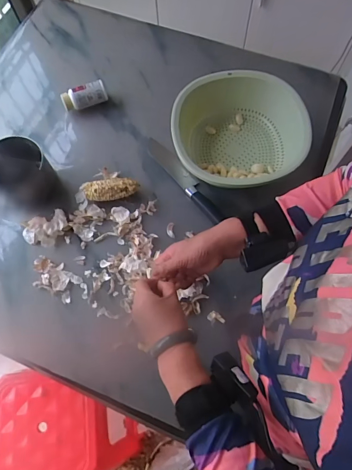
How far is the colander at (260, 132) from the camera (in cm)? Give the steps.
Endpoints: (170, 129), (312, 129)
Actual size ≈ 31.7 cm
Apparent size = 312 - 170 = 142 px
Focal length ≈ 330 px
Depth = focal length * actual size / apparent size = 330 * 31.7 / 142 = 73.7 cm
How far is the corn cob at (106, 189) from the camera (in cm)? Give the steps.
Endpoints: (84, 193), (139, 185)
Actual size ≈ 12.4 cm
Apparent size = sqrt((139 - 84)^2 + (193 - 185)^2) = 56 px
Depth = focal length * actual size / apparent size = 330 * 12.4 / 56 = 73.1 cm
